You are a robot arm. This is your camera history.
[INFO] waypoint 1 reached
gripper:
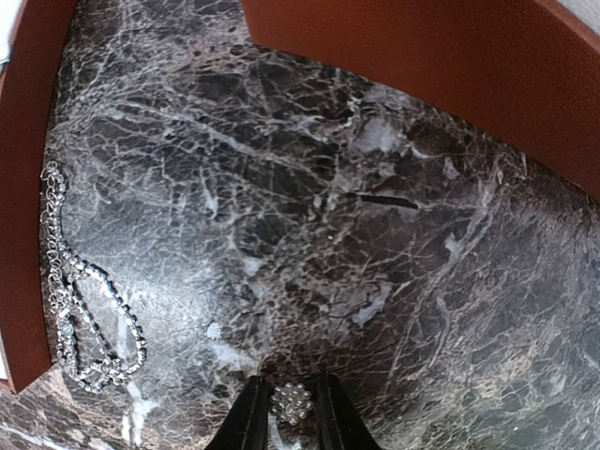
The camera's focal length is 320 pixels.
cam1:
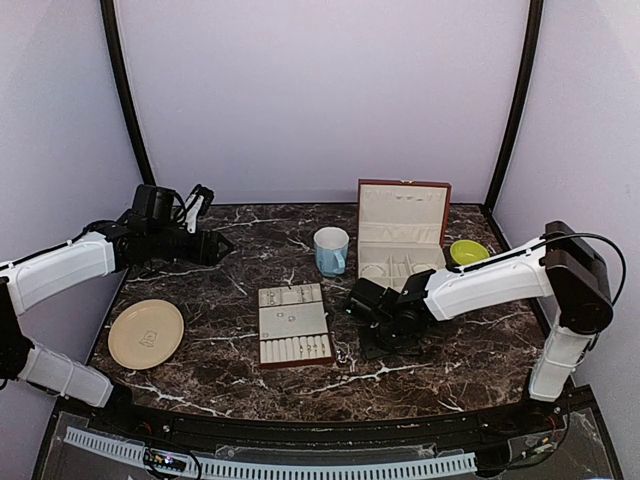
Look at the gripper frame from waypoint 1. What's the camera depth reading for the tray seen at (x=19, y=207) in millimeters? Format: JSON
{"result_mm": 78}
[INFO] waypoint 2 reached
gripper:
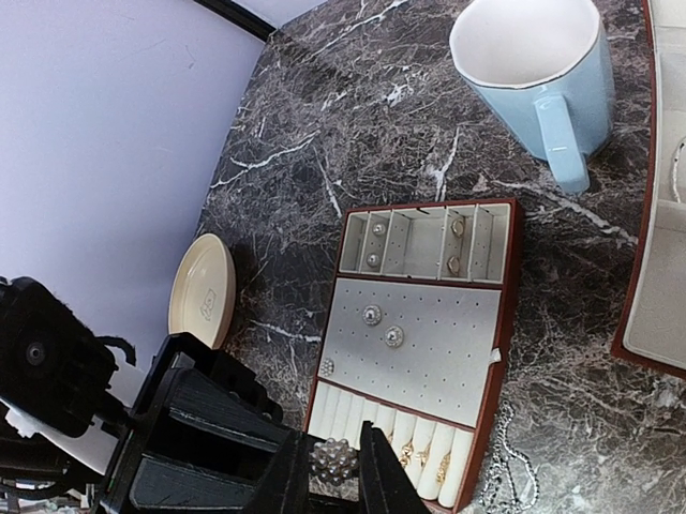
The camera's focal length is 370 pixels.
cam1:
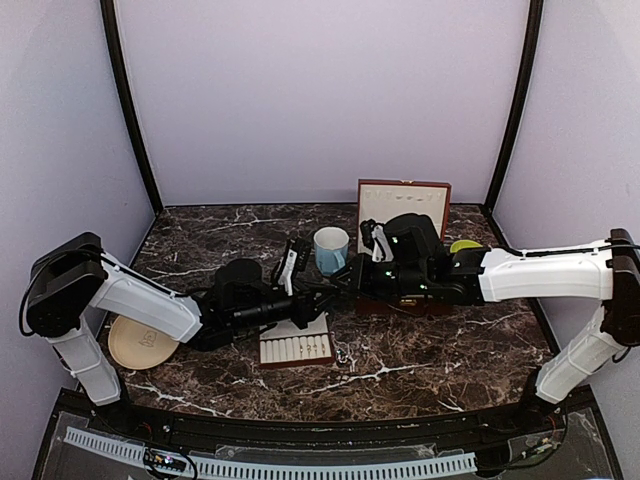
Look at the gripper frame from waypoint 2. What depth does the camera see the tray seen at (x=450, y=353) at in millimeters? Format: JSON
{"result_mm": 225}
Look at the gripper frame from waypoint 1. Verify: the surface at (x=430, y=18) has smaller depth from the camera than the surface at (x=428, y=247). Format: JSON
{"result": true}
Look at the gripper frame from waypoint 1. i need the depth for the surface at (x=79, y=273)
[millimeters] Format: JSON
{"result_mm": 90}
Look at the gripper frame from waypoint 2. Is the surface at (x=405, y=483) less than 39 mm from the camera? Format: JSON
{"result": false}
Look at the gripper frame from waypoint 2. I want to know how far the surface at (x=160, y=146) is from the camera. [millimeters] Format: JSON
{"result_mm": 606}
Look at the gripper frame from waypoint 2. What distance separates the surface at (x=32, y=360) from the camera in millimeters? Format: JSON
{"result_mm": 79}
